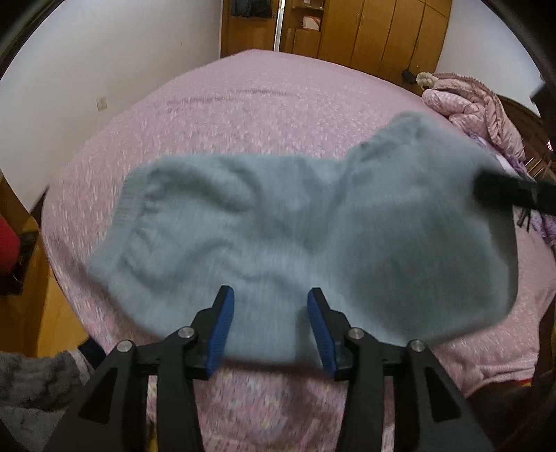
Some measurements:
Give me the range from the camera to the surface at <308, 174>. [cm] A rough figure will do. 16
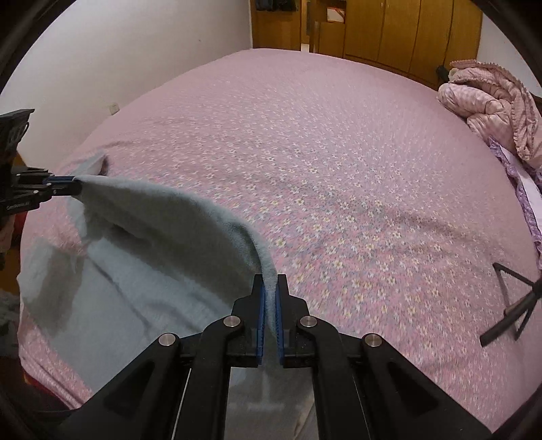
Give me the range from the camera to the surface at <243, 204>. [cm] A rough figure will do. 25
